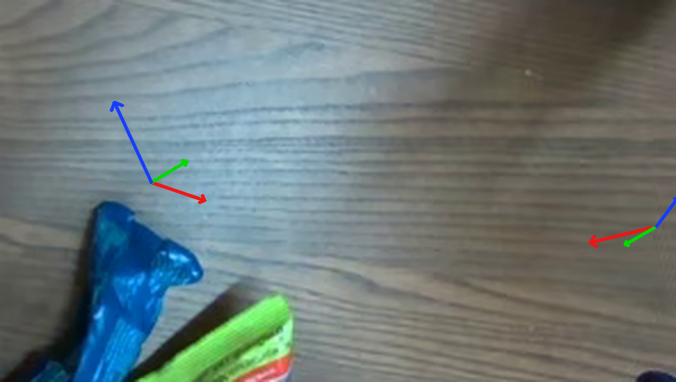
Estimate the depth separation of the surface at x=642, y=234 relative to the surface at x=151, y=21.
approximately 10.2cm
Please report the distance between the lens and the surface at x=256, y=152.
approximately 40.6cm
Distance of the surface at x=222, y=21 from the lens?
approximately 39.8cm
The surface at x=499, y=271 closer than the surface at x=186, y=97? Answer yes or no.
no
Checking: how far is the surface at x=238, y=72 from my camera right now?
approximately 40.2cm
